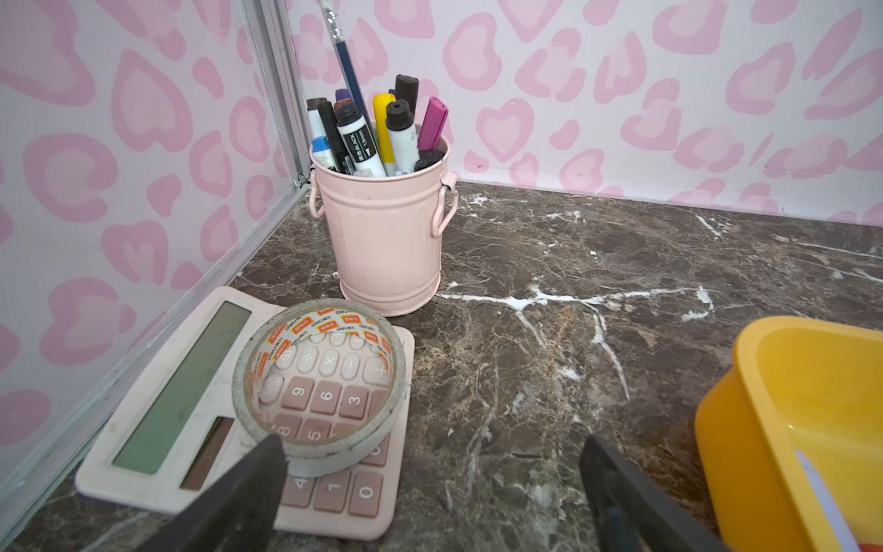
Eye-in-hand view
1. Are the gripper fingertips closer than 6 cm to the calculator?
no
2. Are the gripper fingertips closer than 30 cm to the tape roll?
yes
